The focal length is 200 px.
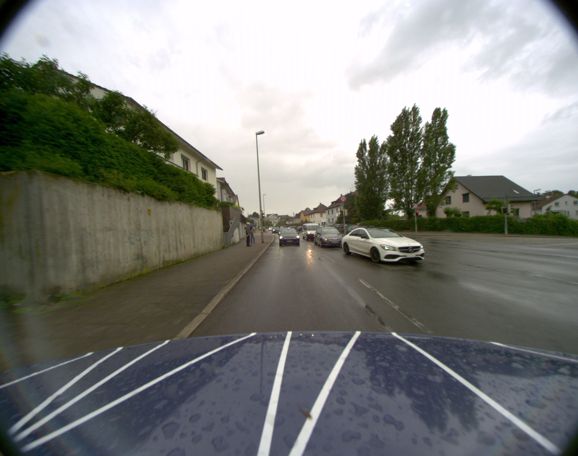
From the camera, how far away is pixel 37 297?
156 inches

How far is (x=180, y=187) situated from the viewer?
1020cm

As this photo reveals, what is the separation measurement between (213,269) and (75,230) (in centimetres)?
399

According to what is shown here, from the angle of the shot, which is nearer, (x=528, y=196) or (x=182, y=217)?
(x=182, y=217)

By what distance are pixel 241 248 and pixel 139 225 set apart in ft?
29.2

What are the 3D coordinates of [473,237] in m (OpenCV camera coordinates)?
(16.75, 0.67, 18.49)

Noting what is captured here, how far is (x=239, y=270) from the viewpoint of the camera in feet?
24.6

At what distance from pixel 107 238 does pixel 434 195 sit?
2885cm

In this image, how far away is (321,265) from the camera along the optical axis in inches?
337

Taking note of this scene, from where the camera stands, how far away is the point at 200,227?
1109 cm

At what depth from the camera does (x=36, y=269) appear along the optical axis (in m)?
3.93

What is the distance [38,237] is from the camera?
3.94 metres

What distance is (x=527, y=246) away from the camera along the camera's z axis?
12096mm

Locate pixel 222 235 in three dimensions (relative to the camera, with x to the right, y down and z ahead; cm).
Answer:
(-492, 38, 1482)

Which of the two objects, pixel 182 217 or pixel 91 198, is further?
pixel 182 217

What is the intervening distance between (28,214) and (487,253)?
16.1m

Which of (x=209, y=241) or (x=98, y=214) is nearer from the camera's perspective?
(x=98, y=214)

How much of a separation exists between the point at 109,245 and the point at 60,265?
125 cm

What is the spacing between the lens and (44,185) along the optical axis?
4.08 metres

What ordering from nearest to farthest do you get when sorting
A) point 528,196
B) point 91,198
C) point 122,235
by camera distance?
point 91,198 < point 122,235 < point 528,196

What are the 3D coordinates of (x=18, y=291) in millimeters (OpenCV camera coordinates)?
(-5380, 1219, 4018)

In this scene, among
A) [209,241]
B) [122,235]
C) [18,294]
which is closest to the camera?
[18,294]

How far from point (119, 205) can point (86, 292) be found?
2.44 meters
